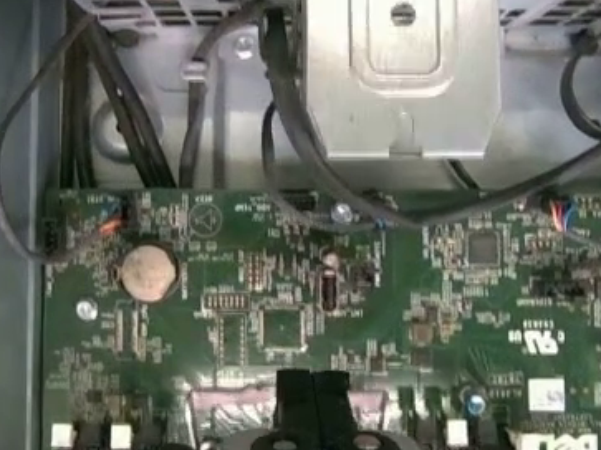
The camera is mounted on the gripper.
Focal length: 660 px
Q1. Locate a coin battery with one point. Not visible? Then just say 'None'.
A1. (148, 270)

